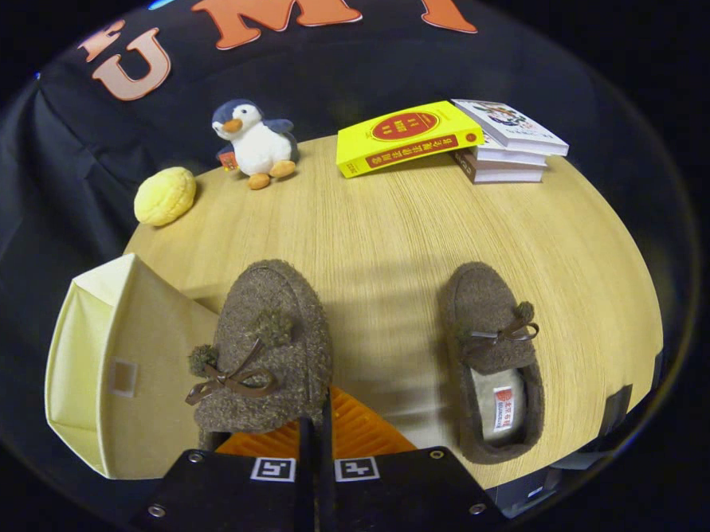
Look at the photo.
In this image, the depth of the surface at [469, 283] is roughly 235 millimetres.
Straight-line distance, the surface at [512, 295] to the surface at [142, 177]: 1164 millimetres.
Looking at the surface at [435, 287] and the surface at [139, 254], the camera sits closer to the surface at [435, 287].
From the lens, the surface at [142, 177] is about 711 millimetres away.
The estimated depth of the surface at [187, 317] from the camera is 241 millimetres.
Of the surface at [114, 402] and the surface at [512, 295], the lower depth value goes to the surface at [114, 402].
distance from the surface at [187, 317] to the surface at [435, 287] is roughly 290 millimetres
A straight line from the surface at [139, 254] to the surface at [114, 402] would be 511 millimetres long.
